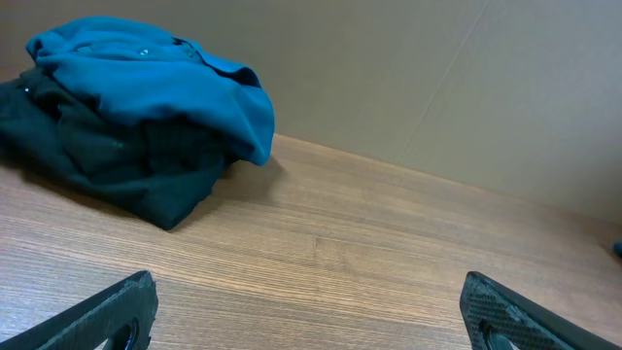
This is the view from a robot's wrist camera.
If the blue fabric @ column 137, row 71 were pushed directly toward the centre of the photo, which way would it move in the image, left or right?
A: left
B: right

B

Should a rope on the cloth @ column 148, row 164 be pulled leftwards to centre it in the frame?
A: yes
B: no

B

